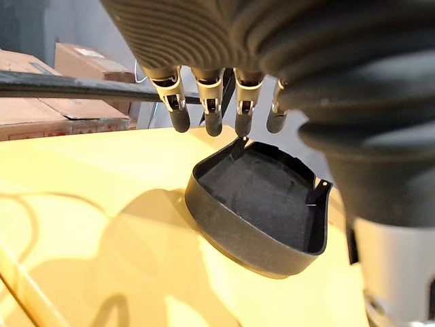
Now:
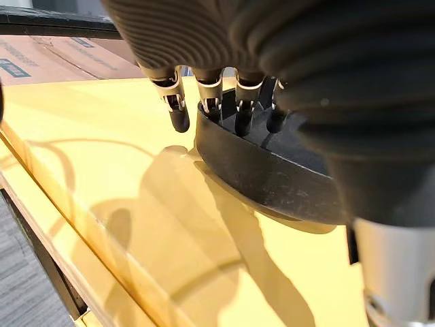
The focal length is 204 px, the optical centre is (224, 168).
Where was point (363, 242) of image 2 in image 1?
on the gripper
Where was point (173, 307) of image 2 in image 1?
out of view
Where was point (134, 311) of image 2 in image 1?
out of view
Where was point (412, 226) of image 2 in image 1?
on the gripper
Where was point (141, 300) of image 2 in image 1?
out of view
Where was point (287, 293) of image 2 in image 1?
out of view
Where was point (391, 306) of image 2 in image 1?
on the gripper
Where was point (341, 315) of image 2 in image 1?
out of view
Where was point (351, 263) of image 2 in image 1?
on the gripper
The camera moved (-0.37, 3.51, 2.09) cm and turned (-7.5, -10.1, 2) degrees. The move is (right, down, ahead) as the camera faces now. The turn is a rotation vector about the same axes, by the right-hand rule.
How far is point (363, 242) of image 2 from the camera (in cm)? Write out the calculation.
In image 1: it moves with the camera, so can't triangulate
Estimated depth ≈ 6.4 cm
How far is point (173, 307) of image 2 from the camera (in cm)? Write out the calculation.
In image 1: out of view, so can't triangulate
Estimated depth ≈ 8.6 cm
